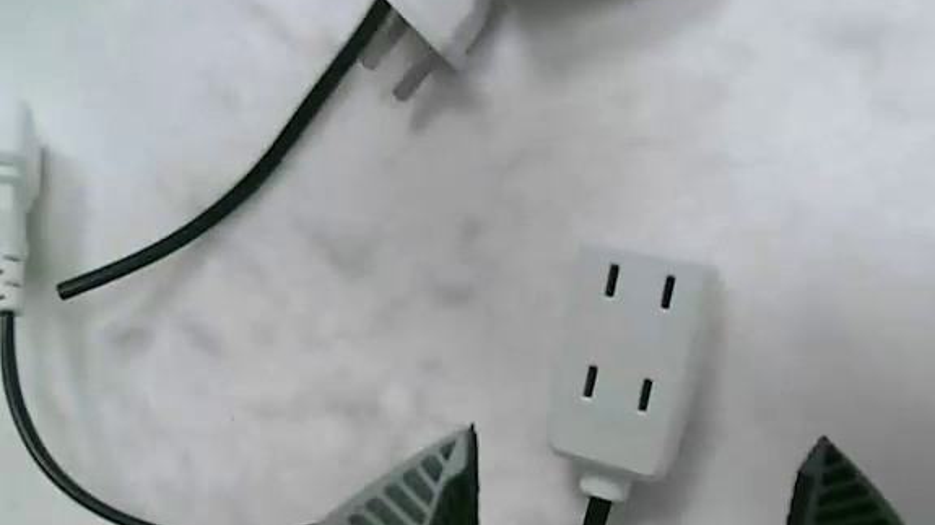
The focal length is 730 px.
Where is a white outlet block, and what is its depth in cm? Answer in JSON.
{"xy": [631, 360], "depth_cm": 16.0}
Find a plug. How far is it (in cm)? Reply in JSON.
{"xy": [439, 7], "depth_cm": 17.7}
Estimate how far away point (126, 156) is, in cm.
21.7
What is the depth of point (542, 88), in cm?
18.2
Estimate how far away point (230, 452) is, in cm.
20.5
